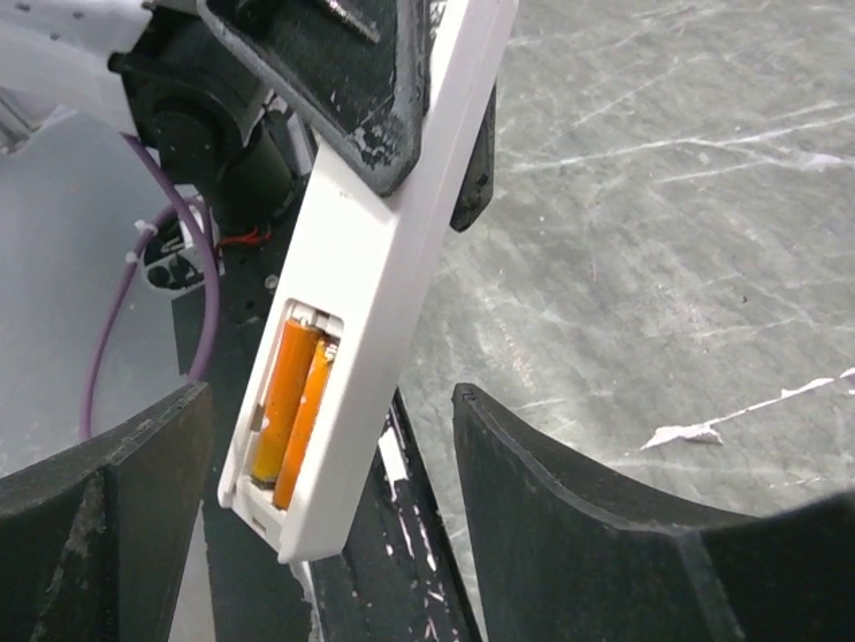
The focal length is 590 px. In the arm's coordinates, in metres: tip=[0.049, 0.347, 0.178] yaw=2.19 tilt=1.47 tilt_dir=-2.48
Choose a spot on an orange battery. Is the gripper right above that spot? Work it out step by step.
Orange battery: pixel (327, 349)
Spot straight below the gripper: (329, 393)
Gap right in the image: about 0.004 m
Gap up in the image: about 0.006 m
Image right, in the arm's axes = (cos(yaw), sin(yaw)) = (cos(2.19), sin(2.19)) = (-0.580, 0.814)
Image up, in the arm's axes = (-sin(yaw), cos(yaw)) = (-0.814, -0.580)
Move = gap right * image right + gap up * image up = 0.004 * (-0.580, 0.814) + 0.006 * (-0.814, -0.580) = (-0.007, 0.000) m
Target = tip + move = (0.049, 0.347) + (-0.007, 0.000) = (0.042, 0.347) m
Distance to move = sqrt((-0.007)^2 + 0.000^2) = 0.007 m
Lined up (within 0.02 m)? 0.007 < 0.02, so yes
